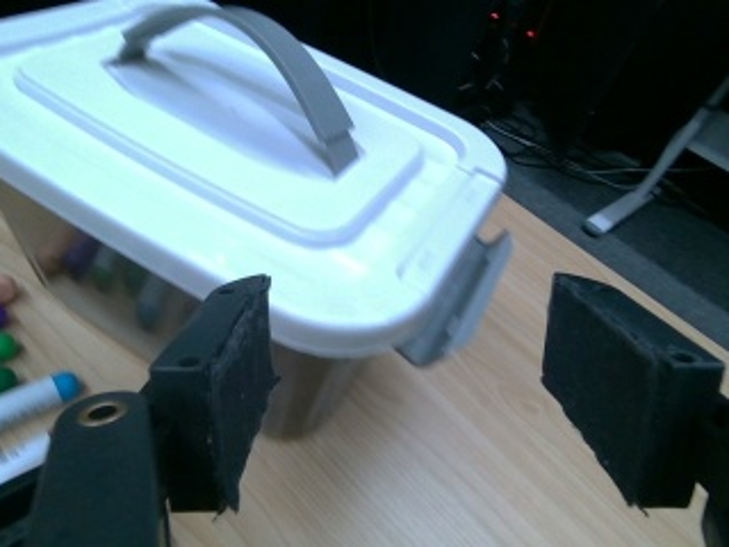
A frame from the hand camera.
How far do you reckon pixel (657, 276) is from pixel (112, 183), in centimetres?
about 173.9 cm
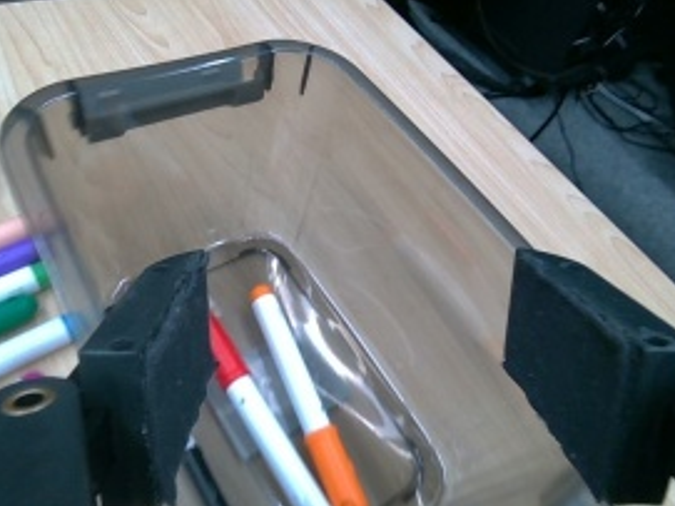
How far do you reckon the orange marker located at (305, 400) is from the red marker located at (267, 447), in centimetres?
about 3.1 cm
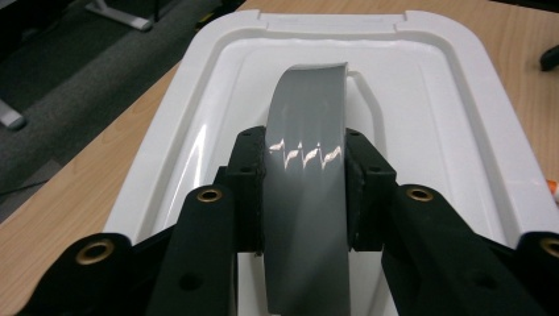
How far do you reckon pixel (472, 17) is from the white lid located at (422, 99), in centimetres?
about 26.8 cm
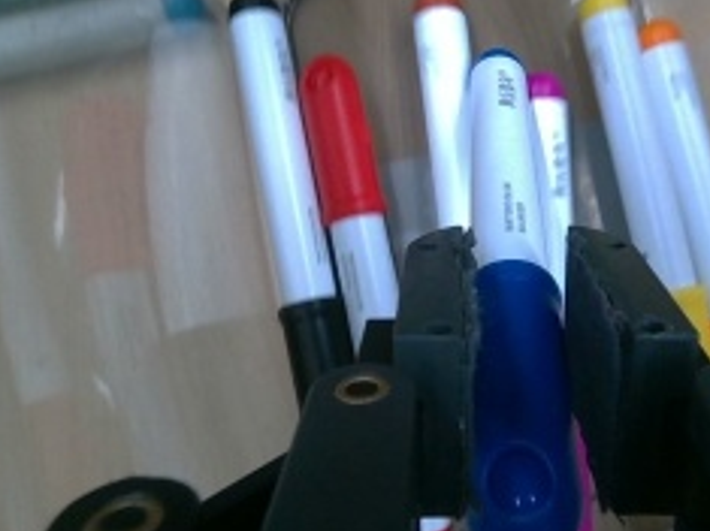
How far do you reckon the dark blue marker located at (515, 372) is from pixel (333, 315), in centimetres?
about 8.9 cm
